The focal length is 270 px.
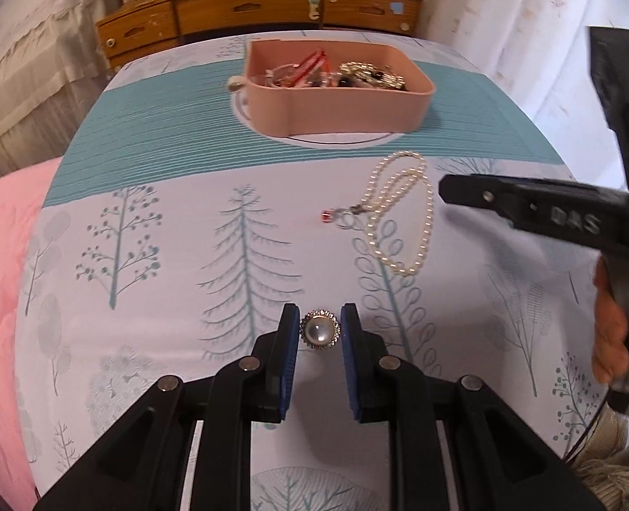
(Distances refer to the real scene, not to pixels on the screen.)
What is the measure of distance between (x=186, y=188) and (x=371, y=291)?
0.155 m

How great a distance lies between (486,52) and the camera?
0.441m

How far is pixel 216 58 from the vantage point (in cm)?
30.1

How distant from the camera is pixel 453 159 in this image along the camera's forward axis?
221mm

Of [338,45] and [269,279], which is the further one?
[338,45]

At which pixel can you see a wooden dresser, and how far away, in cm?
(257, 7), 58.7 cm

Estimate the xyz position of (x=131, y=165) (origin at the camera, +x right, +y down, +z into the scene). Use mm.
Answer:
(-172, -81, 202)

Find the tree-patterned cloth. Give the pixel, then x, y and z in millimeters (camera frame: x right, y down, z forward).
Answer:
[195,268], at (-76, 9, 163)

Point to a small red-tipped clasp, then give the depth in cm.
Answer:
(328, 215), 18.0 cm

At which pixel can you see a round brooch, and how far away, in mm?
[320,330], 127 mm

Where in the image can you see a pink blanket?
(1, 268)

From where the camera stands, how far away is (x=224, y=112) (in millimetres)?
235

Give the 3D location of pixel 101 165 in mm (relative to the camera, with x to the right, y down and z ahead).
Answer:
(-218, -86, 201)

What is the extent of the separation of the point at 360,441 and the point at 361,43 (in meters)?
0.370

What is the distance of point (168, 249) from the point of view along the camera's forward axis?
16.7 centimetres

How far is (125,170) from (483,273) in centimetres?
31.3

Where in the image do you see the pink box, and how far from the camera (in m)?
(337, 104), 0.196 m

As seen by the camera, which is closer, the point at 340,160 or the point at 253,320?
the point at 253,320

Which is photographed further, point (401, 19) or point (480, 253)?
point (401, 19)

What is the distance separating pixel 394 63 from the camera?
10.04 inches

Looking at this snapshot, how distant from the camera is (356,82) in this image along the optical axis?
0.805ft

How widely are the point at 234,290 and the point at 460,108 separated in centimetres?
32.8

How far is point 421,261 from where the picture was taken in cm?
17.2
